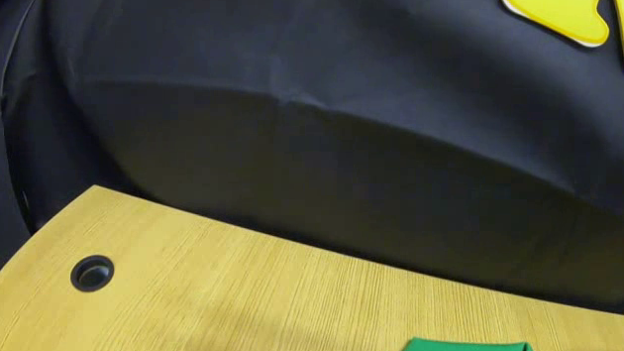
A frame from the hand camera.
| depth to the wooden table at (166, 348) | 0.204 m. |
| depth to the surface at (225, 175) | 0.337 m. |
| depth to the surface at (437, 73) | 0.228 m. |
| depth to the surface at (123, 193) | 0.387 m. |
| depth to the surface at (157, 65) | 0.293 m. |
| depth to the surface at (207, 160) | 0.334 m. |
